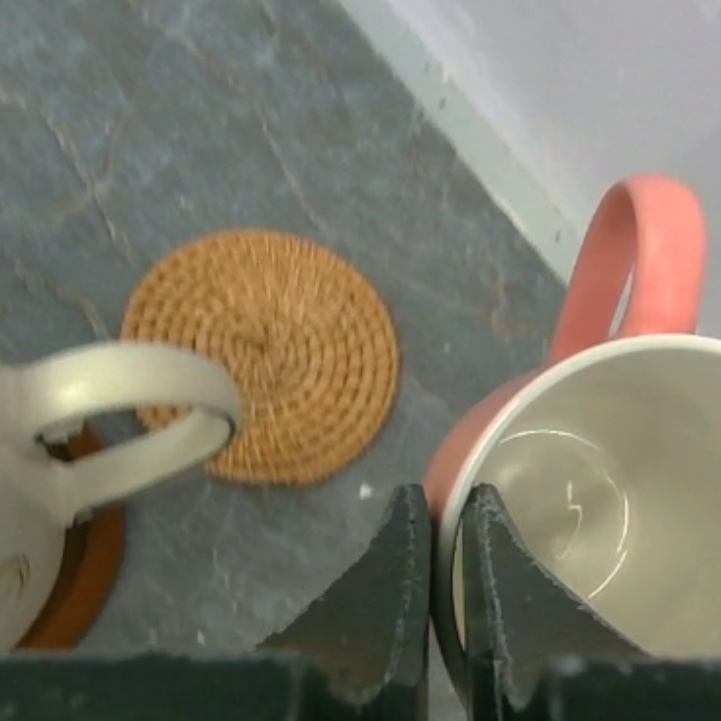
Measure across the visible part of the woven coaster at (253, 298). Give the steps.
True size ≈ 9.9 cm
Edge pixels: (204, 240), (345, 466)
Apparent size = √((345 - 204)² + (466 - 240)²) = 266 px
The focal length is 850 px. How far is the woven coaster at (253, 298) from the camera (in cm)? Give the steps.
Depth = focal length · true size / apparent size = 850 · 9.9 / 266 = 31.6 cm
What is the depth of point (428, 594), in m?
0.093
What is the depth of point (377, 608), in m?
0.090
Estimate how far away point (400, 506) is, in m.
0.129
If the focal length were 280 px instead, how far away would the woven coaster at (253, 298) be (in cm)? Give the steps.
Depth = focal length · true size / apparent size = 280 · 9.9 / 266 = 10.4 cm
